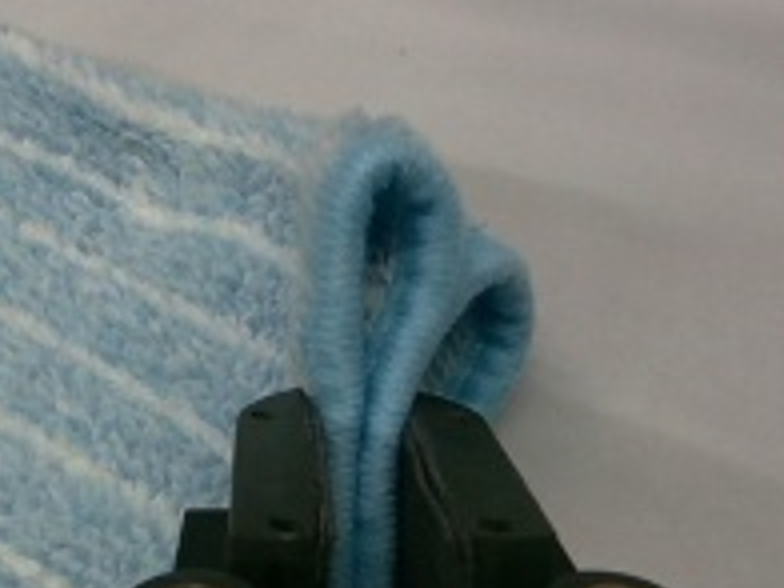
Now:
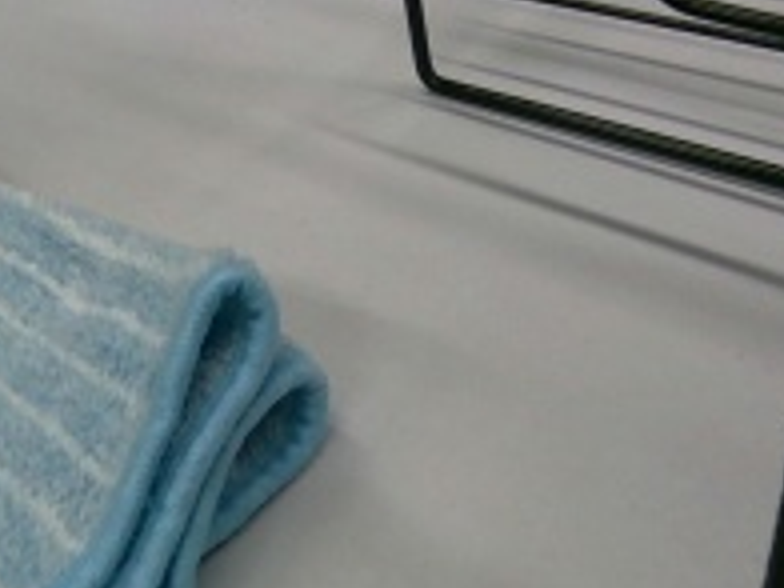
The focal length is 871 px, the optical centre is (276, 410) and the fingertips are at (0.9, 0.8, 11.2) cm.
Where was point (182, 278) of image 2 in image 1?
[318, 167]
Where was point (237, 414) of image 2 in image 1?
[424, 361]
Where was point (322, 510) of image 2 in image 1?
[556, 449]
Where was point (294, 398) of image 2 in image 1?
[480, 309]
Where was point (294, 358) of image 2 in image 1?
[477, 253]
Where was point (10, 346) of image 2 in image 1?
[74, 290]
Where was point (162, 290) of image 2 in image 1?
[294, 189]
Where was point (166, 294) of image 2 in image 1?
[300, 194]
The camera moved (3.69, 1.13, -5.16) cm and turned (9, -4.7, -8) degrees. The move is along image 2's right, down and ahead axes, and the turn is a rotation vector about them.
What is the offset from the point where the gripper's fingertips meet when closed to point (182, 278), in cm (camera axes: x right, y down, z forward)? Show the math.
In image 1: (318, 167)
Lens distortion: small
Without the rotation = (318, 167) rotated by (-9, 4.7, 8) degrees = (411, 320)
Shift in x = 411 - 182 = 229 px
Pixels from centre = 411 - 276 = 135 px
Depth = (focal length · move right - pixels from centre · move ahead) / shift = (871 · 3.69 - 135 · (-5.16)) / 229 = (3213.99 - (-696.6)) / 229 = 3910.59 / 229 = 17.1 cm
Right of the camera = (x - centre x) · depth / focal length = (182 - 276) · 17.1 / 871 = -1.8 cm
Down from the camera = (y - centre y) · depth / focal length = (278 - 410) · 17.1 / 871 = -2.6 cm
From the fingertips = (right, down, depth) - fingertips = (-1.8, -2.6, 17.1) - (0.9, 0.8, 11.2) = (-2.7, -3.4, 5.9) cm
Between the fingers? no
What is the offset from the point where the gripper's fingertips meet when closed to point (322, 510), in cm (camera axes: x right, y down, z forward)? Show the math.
In image 1: (556, 449)
Lens distortion: small
Without the rotation = (556, 449) rotated by (-9, 4.7, 8) degrees = (626, 638)
Shift in x = 626 - 322 = 304 px
Pixels from centre = 626 - 276 = 350 px
Depth = (focal length · move right - pixels from centre · move ahead) / shift = (871 · 3.69 - 350 · (-5.16)) / 304 = (3213.99 - (-1806)) / 304 = 5019.99 / 304 = 16.5 cm
Right of the camera = (x - centre x) · depth / focal length = (322 - 276) · 16.5 / 871 = 0.9 cm
Down from the camera = (y - centre y) · depth / focal length = (510 - 410) · 16.5 / 871 = 1.9 cm
From the fingertips = (right, down, depth) - fingertips = (0.9, 1.9, 16.5) - (0.9, 0.8, 11.2) = (0.0, 1.1, 5.3) cm
Between the fingers? no
